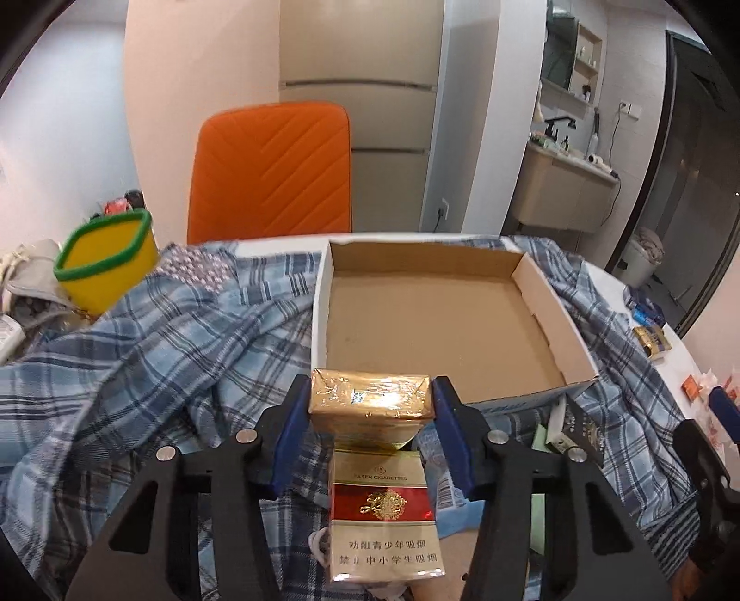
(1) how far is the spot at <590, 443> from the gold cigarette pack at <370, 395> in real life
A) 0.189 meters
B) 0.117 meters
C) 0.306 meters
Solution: A) 0.189 meters
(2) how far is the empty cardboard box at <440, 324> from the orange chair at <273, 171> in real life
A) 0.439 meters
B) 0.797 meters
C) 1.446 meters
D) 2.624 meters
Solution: A) 0.439 meters
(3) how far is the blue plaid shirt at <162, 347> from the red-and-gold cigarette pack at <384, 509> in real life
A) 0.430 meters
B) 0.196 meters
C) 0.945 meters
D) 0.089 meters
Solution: B) 0.196 meters
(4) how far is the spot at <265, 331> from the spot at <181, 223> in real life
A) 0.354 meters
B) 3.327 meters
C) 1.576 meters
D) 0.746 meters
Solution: C) 1.576 meters
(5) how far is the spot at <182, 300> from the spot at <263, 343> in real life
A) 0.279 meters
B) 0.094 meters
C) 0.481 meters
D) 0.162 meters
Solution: B) 0.094 meters
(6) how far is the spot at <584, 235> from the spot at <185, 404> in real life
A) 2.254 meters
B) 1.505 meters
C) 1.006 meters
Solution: A) 2.254 meters
